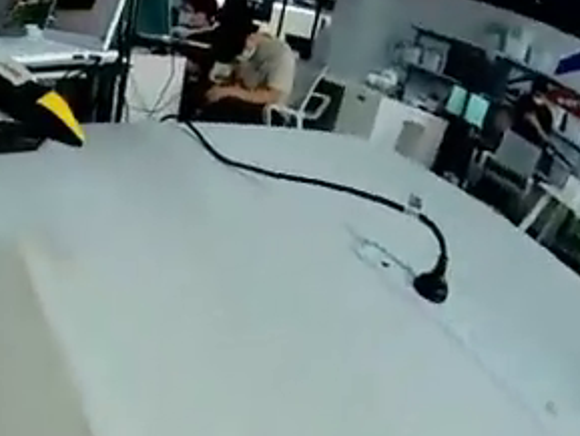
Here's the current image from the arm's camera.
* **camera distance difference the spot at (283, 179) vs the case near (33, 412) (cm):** 36.2
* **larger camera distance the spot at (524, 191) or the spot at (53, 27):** spot at (524, 191)
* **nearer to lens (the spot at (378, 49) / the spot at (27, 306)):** spot at (27, 306)
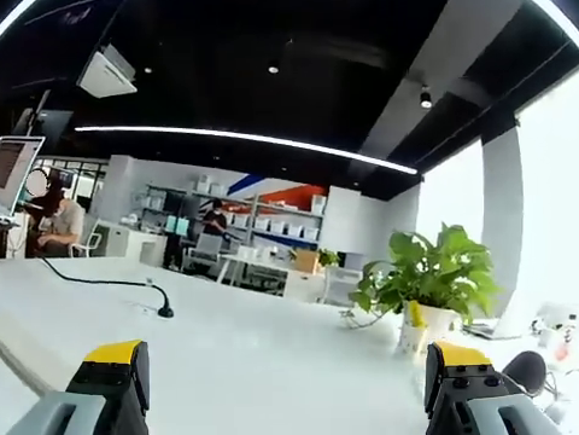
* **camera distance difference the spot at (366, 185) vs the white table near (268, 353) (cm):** 489.2
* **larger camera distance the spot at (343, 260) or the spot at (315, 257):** spot at (343, 260)
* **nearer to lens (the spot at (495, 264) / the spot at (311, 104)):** spot at (495, 264)
